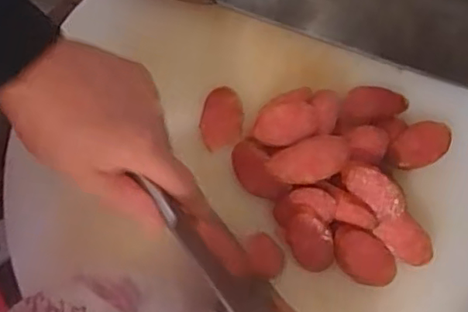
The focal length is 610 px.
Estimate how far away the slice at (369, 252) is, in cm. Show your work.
Edges: (334, 231), (393, 280)
Physical span ≈ 5.7 cm
Span in pixels = √((393 − 334)² + (280 − 231)²) = 77 px
Distance from the camera = focal length × physical span / span in pixels = 610 × 5.7 / 77 = 45.2 cm
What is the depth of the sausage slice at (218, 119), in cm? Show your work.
Edges: (221, 86), (221, 150)
Physical span ≈ 5.1 cm
Span in pixels = 150 − 86 = 64 px
Distance from the camera = focal length × physical span / span in pixels = 610 × 5.1 / 64 = 48.6 cm
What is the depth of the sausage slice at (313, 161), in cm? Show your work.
Edges: (271, 174), (349, 148)
Physical span ≈ 6.0 cm
Span in pixels = √((349 − 271)² + (174 − 148)²) = 82 px
Distance from the camera = focal length × physical span / span in pixels = 610 × 6.0 / 82 = 44.6 cm
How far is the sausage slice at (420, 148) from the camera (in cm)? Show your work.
Edges: (390, 145), (451, 145)
Physical span ≈ 4.8 cm
Span in pixels = 451 − 390 = 61 px
Distance from the camera = focal length × physical span / span in pixels = 610 × 4.8 / 61 = 48.0 cm
